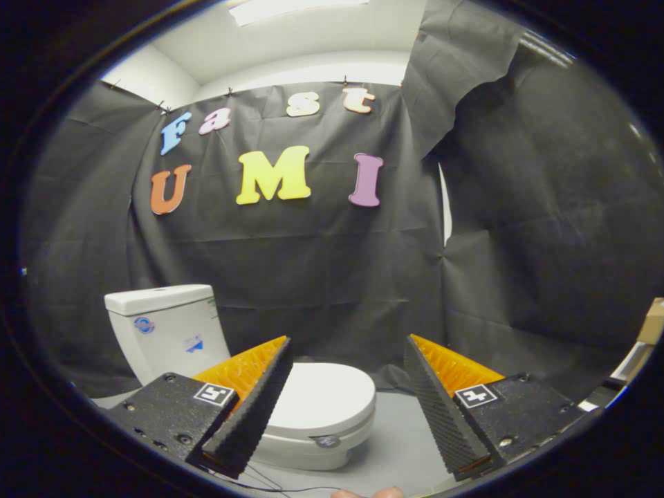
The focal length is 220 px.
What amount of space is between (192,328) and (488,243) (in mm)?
970

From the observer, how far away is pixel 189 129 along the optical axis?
99.7cm

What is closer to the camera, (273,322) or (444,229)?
(444,229)

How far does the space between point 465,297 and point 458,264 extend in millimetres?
147

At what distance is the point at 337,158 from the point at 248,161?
1.529 ft

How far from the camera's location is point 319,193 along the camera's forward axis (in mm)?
1043

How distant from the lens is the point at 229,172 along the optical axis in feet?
3.360

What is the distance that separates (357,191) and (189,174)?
3.129 ft

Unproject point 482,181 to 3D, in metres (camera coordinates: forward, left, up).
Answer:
(0.569, -0.480, 0.256)

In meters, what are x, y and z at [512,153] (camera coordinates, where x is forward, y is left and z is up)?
(0.411, -0.497, 0.319)

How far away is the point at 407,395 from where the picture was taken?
0.830m

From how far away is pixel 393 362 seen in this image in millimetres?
994

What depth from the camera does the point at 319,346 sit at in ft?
3.608

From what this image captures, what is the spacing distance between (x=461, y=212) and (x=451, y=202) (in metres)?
0.082

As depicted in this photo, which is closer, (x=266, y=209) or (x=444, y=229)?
(x=444, y=229)

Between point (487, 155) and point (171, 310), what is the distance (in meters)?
1.080

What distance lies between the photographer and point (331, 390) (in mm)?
445

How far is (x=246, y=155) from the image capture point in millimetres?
1021

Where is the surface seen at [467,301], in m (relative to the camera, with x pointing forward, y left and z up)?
(0.642, -0.459, -0.207)

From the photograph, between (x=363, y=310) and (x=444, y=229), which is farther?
(x=363, y=310)

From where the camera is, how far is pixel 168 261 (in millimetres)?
991
